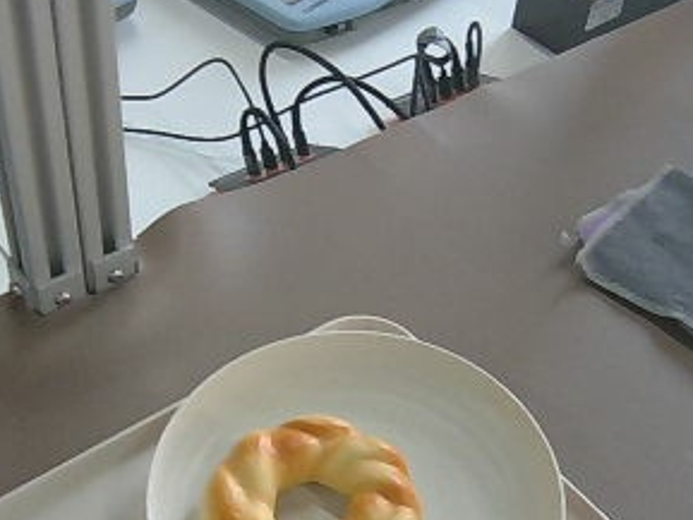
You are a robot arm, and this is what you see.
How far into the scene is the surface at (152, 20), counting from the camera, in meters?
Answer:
The depth is 1.043 meters.
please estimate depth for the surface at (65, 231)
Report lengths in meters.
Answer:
I'd say 0.589 meters.
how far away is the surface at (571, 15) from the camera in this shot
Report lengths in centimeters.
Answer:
Somewhere near 102.7 centimeters.
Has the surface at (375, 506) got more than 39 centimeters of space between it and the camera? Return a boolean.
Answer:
true
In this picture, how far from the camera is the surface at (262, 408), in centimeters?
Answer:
The surface at (262, 408) sits about 57.7 centimeters away.
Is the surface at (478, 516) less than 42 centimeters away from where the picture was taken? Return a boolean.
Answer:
false
